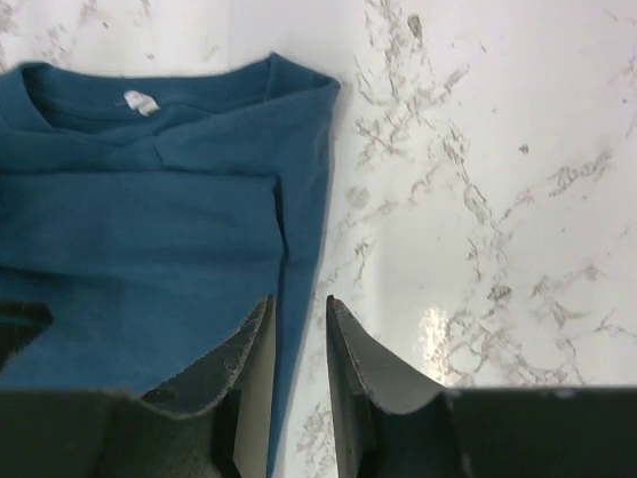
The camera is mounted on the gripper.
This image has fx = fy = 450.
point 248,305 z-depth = 24.0 centimetres.
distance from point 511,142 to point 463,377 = 13.6 centimetres.
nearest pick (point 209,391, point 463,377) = Point 209,391.
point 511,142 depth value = 25.6 centimetres.
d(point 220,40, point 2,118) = 13.6 centimetres.
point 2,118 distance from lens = 25.4 centimetres.
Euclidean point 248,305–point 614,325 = 19.9 centimetres.
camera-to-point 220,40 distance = 27.8 centimetres.
